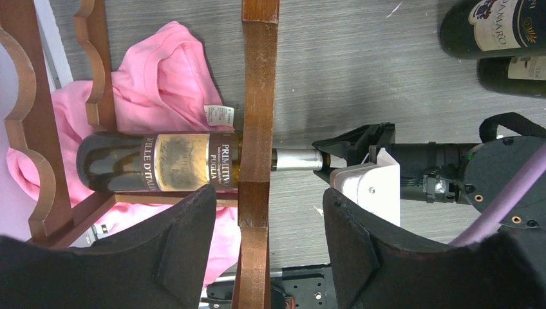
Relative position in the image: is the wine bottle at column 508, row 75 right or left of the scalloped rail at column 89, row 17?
right
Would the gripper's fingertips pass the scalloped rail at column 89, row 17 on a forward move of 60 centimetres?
yes
